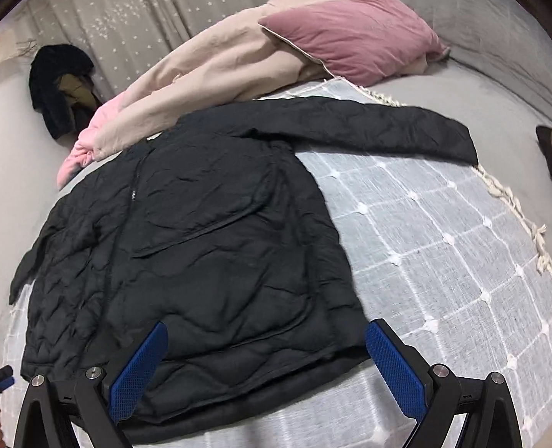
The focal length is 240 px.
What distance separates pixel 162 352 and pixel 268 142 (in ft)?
1.077

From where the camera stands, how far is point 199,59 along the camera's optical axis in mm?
635

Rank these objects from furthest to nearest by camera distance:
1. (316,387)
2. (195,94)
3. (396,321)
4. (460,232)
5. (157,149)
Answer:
(195,94), (157,149), (460,232), (396,321), (316,387)

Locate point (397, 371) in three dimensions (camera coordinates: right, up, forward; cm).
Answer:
(4.9, -5.6, 7.1)

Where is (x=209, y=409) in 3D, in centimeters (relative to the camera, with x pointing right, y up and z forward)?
(-5.2, -14.5, 13.9)

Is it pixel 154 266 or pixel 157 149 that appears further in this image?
pixel 157 149

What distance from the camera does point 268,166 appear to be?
27.8 centimetres

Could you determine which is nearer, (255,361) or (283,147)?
(255,361)

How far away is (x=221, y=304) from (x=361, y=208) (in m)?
0.180

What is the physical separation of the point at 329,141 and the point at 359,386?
32.0 cm

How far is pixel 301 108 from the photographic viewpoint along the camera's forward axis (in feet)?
1.332

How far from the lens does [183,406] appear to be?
0.136 metres

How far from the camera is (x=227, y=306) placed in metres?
0.180

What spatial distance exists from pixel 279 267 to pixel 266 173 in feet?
0.403

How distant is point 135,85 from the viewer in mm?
727

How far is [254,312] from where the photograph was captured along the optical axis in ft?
0.566

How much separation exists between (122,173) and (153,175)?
131mm

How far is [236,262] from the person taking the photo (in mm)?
207

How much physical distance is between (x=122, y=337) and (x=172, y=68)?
0.849m

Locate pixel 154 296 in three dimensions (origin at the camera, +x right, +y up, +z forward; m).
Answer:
(-0.122, -0.070, 0.205)

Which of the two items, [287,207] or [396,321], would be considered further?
[287,207]

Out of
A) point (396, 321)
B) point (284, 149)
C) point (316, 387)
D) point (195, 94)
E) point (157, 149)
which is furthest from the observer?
point (195, 94)

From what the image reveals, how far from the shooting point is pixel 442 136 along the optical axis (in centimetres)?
28.6
